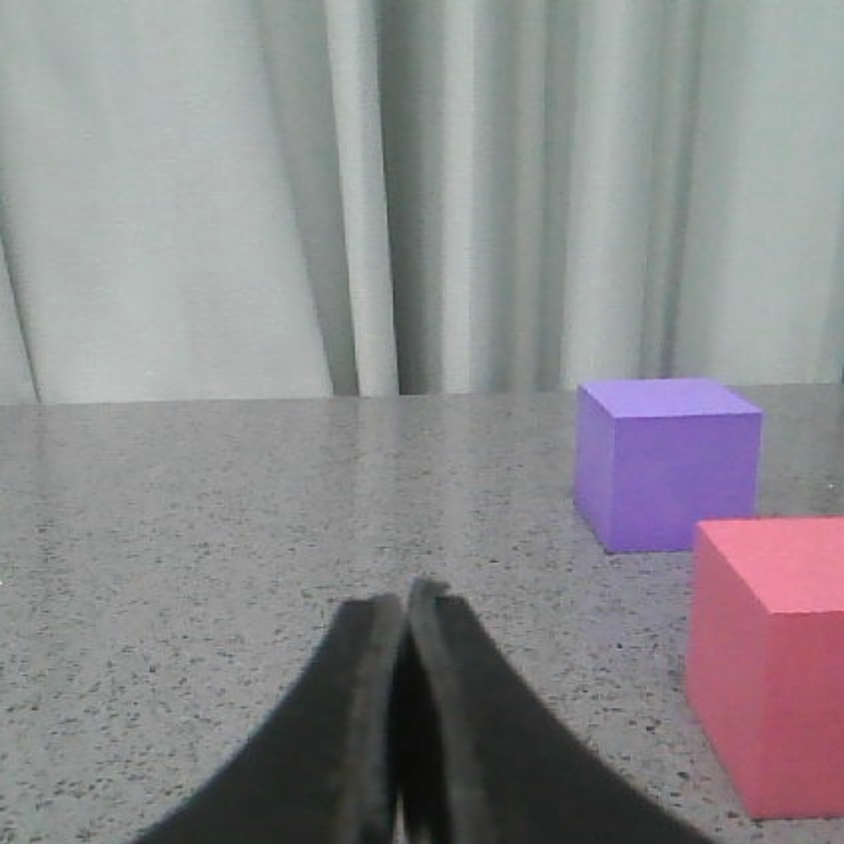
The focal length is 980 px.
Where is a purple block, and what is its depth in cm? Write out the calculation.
Location: (669, 459)
Endpoints: (575, 465), (759, 465)
Span in the image = 759 - 575 = 184 px
Actual span ≈ 8.2 cm
Depth = focal length · actual span / span in the image = 980 · 8.2 / 184 = 43.7 cm
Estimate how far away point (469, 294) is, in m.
0.647
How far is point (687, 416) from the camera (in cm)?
39.4
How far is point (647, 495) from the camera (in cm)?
40.3
